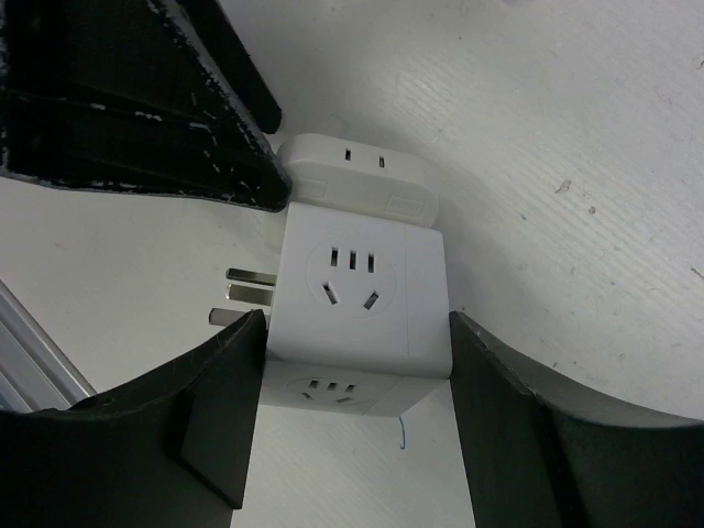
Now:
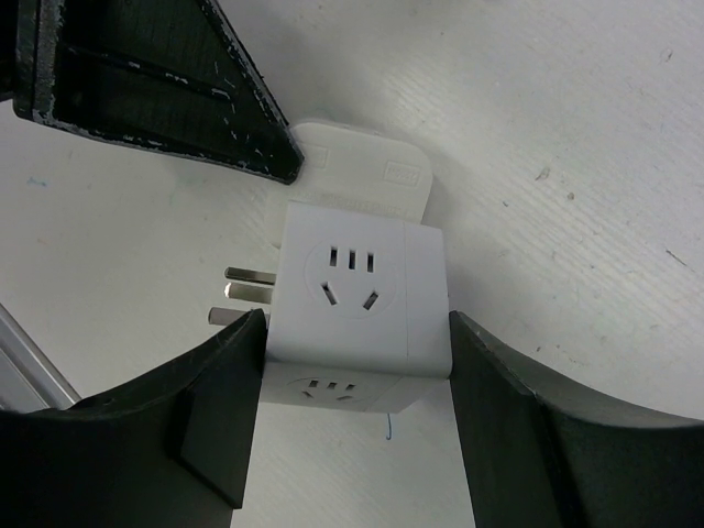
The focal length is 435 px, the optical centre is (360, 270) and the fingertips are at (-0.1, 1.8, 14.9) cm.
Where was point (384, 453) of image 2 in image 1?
[398, 460]
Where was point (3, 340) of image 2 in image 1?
[23, 338]
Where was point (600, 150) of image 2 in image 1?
[623, 162]
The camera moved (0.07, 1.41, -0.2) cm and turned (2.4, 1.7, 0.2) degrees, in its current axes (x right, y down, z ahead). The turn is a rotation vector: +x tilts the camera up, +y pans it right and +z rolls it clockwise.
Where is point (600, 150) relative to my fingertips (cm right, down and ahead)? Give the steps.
Same point in image 1: (623, 162)
Lens distortion: small
With the camera's turn undone = (623, 162) rotated by (-2.4, -1.7, -0.2) degrees = (603, 182)
Disparity in y = 182 - 150 = 32 px
Pixels from centre = 182 - 270 = -88 px
Depth = (focal length * move down - pixels from centre * move ahead) / disparity = (435 * 1.41 - (-88) * (-0.2)) / 32 = (613.35 - 17.6) / 32 = 595.75 / 32 = 18.6 cm
Right of the camera ~ 10.4 cm
Down from the camera ~ -5.2 cm
Offset = (right, down, depth) - fingertips = (10.4, -5.2, 18.6) - (-0.1, 1.8, 14.9) = (10.5, -7.0, 3.7) cm
If I closed now, would that point be between the fingertips? no
